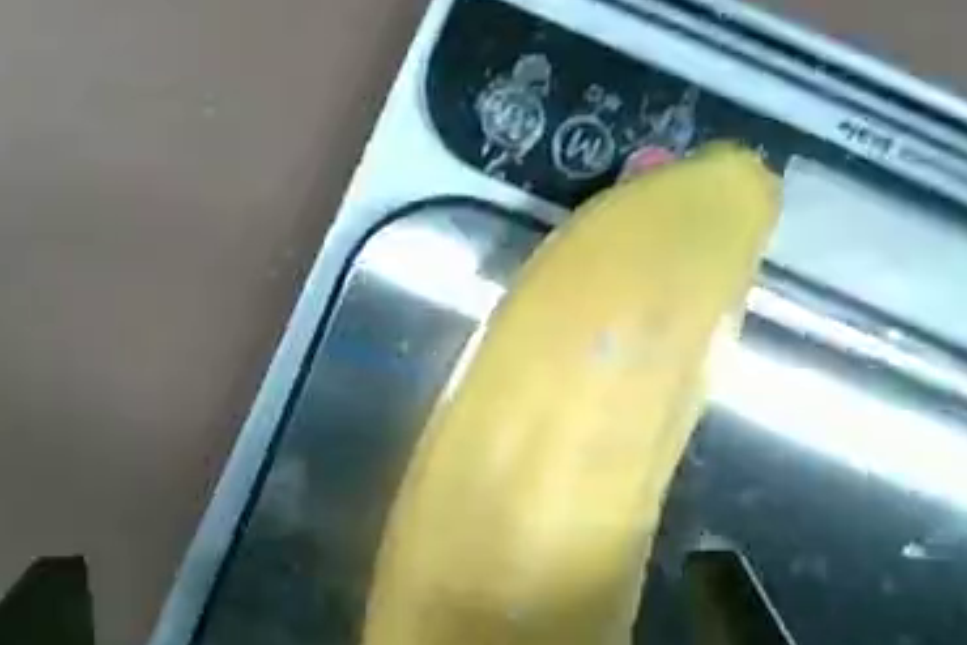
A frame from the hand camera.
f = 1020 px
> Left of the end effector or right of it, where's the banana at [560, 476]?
right
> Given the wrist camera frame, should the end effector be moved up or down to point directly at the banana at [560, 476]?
up
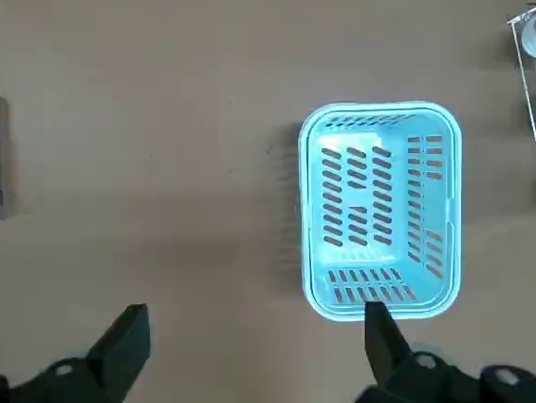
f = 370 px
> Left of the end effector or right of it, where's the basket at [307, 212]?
right
